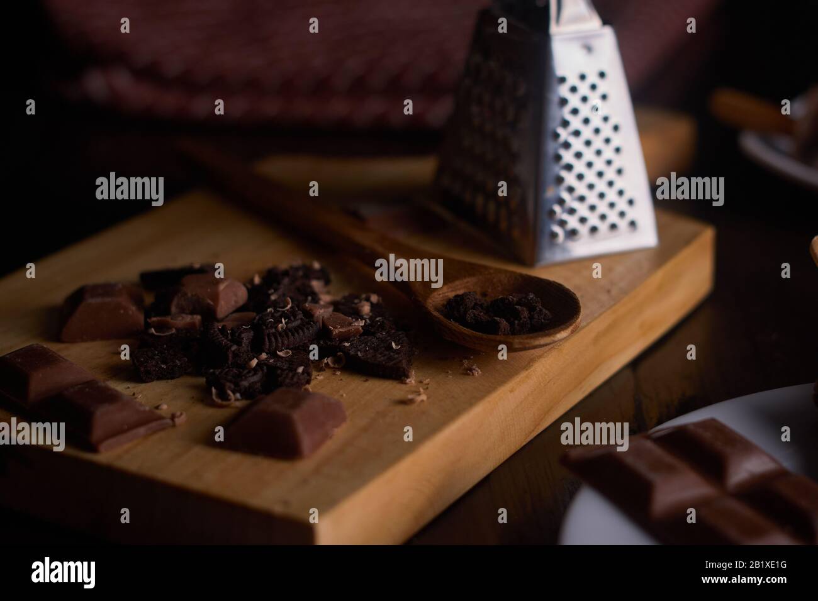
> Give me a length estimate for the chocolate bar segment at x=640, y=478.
0.040 m
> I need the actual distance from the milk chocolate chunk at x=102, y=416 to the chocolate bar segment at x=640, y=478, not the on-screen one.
0.147 m
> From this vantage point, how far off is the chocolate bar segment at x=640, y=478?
0.363 m
